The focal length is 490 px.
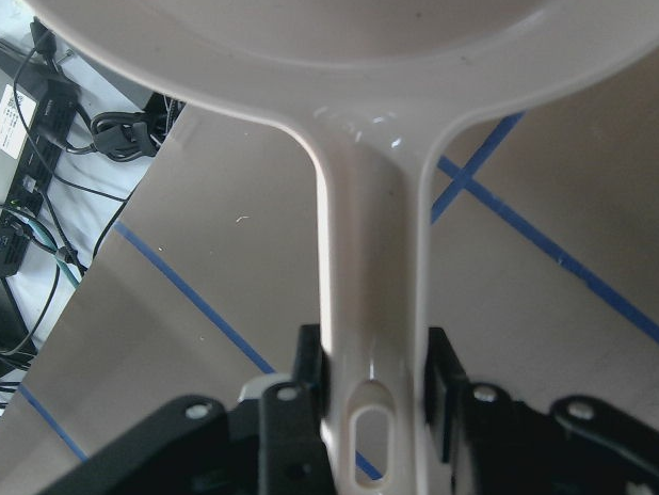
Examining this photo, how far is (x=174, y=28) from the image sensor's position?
0.153 m

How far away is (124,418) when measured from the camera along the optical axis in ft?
1.584

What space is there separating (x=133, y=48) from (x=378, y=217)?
0.082 m

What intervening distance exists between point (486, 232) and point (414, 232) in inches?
9.73

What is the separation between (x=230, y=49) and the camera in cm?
15.8

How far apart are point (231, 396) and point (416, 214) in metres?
0.359

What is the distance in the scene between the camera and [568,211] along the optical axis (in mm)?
346

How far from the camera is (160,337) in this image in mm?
465

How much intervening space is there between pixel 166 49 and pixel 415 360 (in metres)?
0.113

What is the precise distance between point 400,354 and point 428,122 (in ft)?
0.212

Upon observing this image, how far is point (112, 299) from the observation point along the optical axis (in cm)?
48.3

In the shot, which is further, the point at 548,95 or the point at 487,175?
the point at 487,175

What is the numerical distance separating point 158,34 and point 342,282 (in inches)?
3.58

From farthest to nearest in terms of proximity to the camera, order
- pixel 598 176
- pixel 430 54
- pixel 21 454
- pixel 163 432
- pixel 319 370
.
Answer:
pixel 21 454 → pixel 598 176 → pixel 430 54 → pixel 319 370 → pixel 163 432

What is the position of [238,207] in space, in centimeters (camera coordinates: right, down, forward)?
(-7.9, -3.5, 42.6)

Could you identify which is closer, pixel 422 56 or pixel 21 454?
pixel 422 56

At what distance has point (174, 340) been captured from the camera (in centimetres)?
46.0

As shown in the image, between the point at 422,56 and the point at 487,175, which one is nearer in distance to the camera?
the point at 422,56

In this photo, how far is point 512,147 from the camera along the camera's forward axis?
355 millimetres

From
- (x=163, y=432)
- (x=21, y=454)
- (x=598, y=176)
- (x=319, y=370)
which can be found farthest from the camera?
(x=21, y=454)

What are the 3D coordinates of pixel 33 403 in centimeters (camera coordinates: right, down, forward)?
(-31.4, 16.6, 52.7)

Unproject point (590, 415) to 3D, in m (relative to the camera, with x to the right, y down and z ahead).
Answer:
(0.053, 0.034, 0.099)

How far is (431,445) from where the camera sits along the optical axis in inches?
5.28
